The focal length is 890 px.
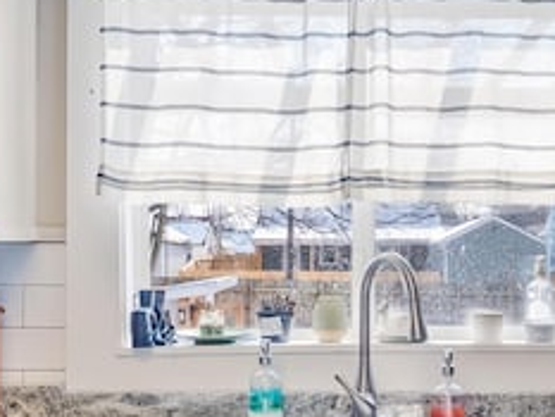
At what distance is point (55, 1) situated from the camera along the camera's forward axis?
2.25 meters

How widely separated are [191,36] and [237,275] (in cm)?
61

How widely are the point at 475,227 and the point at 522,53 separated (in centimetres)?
46

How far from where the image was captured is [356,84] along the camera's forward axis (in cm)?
222

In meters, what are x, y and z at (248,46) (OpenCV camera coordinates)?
(-0.07, -0.40, 2.25)

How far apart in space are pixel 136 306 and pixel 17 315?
28 centimetres

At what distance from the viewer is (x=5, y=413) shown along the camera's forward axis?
85.2 inches

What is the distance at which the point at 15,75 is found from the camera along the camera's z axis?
6.94 feet

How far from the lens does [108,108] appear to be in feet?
7.34

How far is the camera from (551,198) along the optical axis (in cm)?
218

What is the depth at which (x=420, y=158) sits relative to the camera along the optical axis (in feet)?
7.22

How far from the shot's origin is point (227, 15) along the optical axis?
7.40 ft

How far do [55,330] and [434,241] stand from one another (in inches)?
38.4

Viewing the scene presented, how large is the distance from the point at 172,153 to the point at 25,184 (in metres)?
0.35

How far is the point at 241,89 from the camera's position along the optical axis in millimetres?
2246

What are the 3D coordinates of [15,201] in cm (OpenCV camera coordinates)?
(-59, -1, 207)

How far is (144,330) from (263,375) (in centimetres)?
32

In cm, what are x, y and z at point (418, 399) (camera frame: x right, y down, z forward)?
(34, 47, 212)
